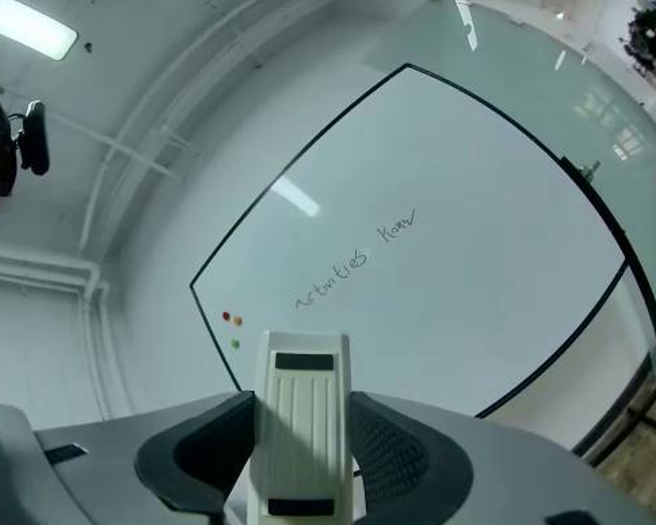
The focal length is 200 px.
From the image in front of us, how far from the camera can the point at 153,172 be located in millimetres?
1655

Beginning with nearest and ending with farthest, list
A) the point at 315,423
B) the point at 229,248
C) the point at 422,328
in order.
the point at 315,423, the point at 422,328, the point at 229,248

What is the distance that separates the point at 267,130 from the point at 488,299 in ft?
4.943

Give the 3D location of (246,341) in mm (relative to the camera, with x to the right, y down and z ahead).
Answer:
(-269, 256, 604)

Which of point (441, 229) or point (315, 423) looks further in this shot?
point (441, 229)

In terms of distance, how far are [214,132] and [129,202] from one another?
3.648 feet

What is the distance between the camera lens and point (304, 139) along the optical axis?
111.0cm

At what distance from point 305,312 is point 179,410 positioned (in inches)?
19.51

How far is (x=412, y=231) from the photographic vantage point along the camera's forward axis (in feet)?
1.608

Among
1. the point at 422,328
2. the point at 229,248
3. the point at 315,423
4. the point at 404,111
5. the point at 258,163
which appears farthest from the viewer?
the point at 258,163

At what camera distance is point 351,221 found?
550mm

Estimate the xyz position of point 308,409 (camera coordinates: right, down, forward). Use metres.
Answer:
(-0.009, 0.077, 0.091)

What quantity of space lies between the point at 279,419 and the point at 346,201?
54.8 centimetres

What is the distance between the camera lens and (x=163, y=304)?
1.242 metres

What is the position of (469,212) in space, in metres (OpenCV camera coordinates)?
(0.341, -0.127, 0.448)

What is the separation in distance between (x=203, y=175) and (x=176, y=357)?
1.368 meters

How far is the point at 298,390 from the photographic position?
95 mm

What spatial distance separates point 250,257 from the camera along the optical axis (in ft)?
2.153

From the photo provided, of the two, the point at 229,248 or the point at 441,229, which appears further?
the point at 229,248

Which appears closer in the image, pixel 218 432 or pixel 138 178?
pixel 218 432

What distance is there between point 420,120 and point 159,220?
6.705ft

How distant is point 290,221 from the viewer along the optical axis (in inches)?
24.45

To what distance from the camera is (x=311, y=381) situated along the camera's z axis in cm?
9.8
